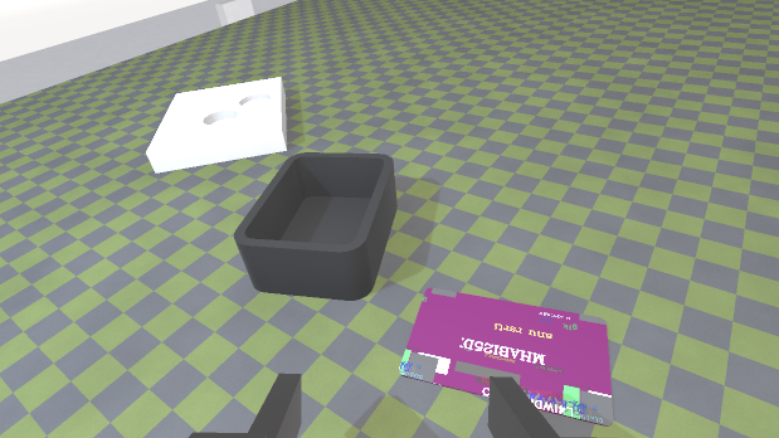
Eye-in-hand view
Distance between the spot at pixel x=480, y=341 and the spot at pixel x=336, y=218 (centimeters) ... 12.5
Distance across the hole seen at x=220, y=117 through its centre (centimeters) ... 3.1
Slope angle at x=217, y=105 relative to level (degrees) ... 1
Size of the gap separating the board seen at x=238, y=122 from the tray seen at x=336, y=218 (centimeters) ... 7.7
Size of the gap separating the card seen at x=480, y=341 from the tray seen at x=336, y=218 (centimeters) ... 2.8
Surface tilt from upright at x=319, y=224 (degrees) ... 90
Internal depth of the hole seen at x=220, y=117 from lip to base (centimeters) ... 0.8
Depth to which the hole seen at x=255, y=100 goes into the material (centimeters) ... 0.5
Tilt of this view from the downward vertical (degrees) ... 53
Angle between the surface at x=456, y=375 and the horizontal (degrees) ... 0
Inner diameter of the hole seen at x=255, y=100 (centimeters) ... 3.0
